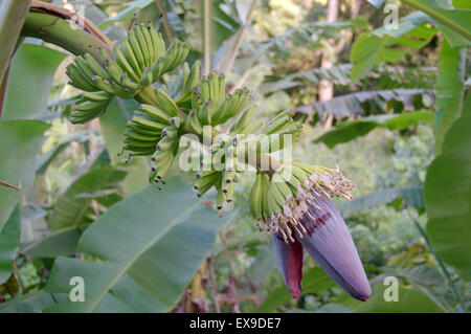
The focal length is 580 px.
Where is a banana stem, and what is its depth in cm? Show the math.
Pixel: (63, 35)
Opposite edges: (26, 20), (111, 52)
Apparent size = sqrt((111 - 26)^2 + (52 - 20)^2) = 91 px
True size: about 20.8 cm
Distance = focal length * true size / apparent size = 580 * 20.8 / 91 = 132.6 cm
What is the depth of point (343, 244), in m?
1.238
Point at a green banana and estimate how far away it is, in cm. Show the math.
Pixel: (155, 113)
Opposite edges: (139, 106), (170, 123)
Apparent size = sqrt((170 - 139)^2 + (123 - 106)^2) = 35 px
True size: about 8.1 cm
Distance = focal length * true size / apparent size = 580 * 8.1 / 35 = 134.2 cm
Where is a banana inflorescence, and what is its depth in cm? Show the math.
Pixel: (293, 196)
Opposite edges: (253, 215), (340, 173)
Apparent size = sqrt((340 - 253)^2 + (215 - 173)^2) = 97 px
True size: about 21.6 cm
Distance = focal length * true size / apparent size = 580 * 21.6 / 97 = 129.2 cm
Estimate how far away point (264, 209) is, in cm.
131.6
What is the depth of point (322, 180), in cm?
130.6
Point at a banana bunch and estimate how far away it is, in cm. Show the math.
Pixel: (125, 70)
Opposite edges: (76, 104), (183, 42)
Apparent size = sqrt((183 - 76)^2 + (104 - 42)^2) = 124 px
True size: about 30.7 cm
Distance = focal length * true size / apparent size = 580 * 30.7 / 124 = 143.6 cm
